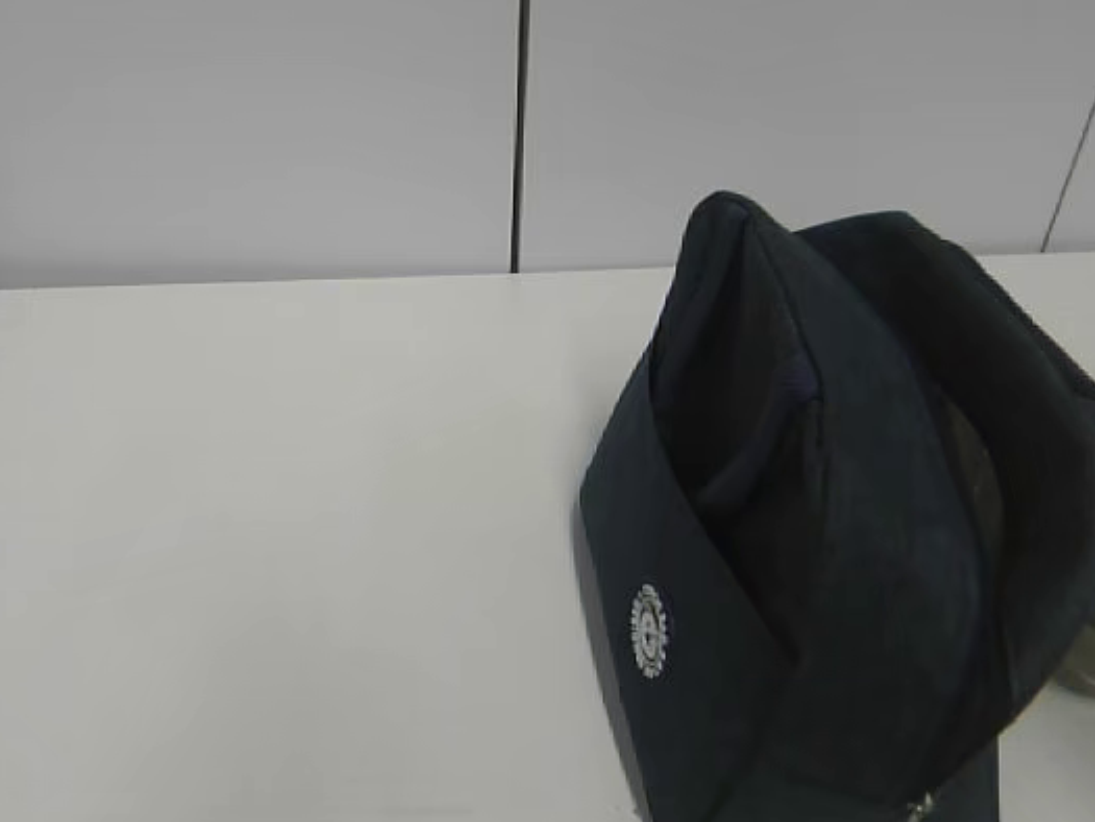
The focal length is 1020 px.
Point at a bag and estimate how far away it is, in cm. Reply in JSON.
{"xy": [856, 510], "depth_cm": 28.5}
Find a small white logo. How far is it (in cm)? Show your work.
Pixel: (647, 610)
Edge pixels: (644, 585), (654, 676)
Span in pixels = sqrt((654 - 644)^2 + (676 - 585)^2) = 92 px
Actual span ≈ 3.4 cm
Depth = focal length * actual span / span in pixels = 1020 * 3.4 / 92 = 37.7 cm
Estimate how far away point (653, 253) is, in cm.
71.5
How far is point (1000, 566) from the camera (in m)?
0.284
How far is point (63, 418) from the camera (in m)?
0.566
